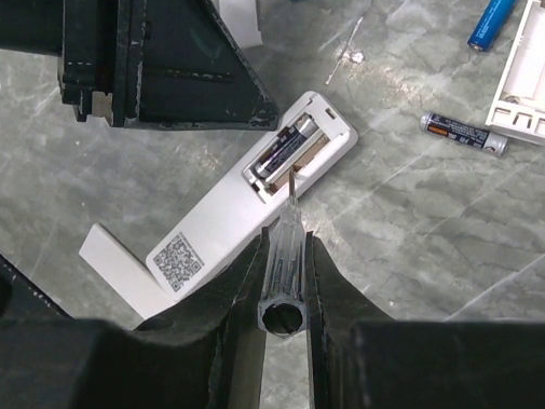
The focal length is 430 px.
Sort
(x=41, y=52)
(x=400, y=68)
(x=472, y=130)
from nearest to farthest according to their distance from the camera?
(x=41, y=52), (x=472, y=130), (x=400, y=68)

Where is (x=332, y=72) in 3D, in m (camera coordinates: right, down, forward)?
(0.034, -0.074, 0.235)

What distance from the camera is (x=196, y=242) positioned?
0.25m

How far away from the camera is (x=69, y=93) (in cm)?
15.3

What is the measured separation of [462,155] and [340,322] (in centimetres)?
16.6

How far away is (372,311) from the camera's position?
0.273 ft

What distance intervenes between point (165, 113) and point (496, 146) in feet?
0.51

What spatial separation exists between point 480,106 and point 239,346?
0.18 metres

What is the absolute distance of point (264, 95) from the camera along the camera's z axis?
0.21m

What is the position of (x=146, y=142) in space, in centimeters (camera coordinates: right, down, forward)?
(-8.4, -4.1, 29.0)

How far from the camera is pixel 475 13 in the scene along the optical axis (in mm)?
203

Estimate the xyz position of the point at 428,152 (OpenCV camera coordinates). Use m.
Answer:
(0.082, -0.027, 0.216)

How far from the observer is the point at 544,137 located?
175 millimetres

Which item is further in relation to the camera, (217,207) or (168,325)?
(217,207)

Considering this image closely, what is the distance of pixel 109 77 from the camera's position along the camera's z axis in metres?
0.17

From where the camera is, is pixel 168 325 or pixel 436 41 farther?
pixel 436 41

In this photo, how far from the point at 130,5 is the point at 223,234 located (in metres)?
0.13

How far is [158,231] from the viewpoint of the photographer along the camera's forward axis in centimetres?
29.0

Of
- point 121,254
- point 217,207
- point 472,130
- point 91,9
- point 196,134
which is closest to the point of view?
point 91,9

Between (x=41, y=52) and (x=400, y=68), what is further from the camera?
(x=400, y=68)

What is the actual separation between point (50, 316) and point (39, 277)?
0.03m

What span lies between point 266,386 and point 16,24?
22.5 cm

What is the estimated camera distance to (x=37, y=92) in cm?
32.8
